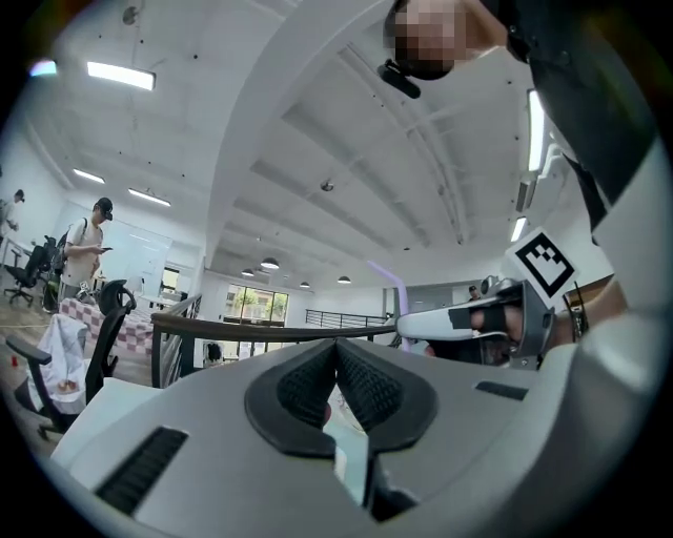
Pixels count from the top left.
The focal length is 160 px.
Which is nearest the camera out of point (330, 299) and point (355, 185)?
Point (355, 185)
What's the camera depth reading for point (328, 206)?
Around 383cm
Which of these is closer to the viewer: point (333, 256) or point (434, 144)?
Point (434, 144)
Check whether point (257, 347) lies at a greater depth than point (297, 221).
Yep
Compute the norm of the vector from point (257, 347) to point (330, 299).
Around 455cm
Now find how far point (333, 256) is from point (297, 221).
Around 272cm
